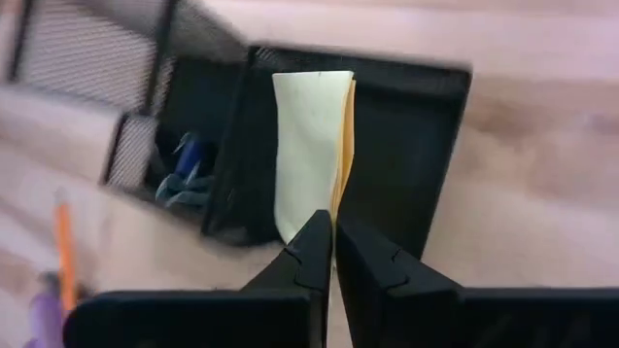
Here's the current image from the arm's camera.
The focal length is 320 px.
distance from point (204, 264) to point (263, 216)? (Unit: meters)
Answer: roughly 0.071 m
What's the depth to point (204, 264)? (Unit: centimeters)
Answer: roughly 21.8 cm
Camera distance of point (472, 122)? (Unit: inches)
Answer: roughly 6.3 in
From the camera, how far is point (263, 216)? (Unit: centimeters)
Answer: roughly 18.1 cm
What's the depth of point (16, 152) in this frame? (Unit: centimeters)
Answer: roughly 32.9 cm
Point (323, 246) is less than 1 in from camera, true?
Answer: no
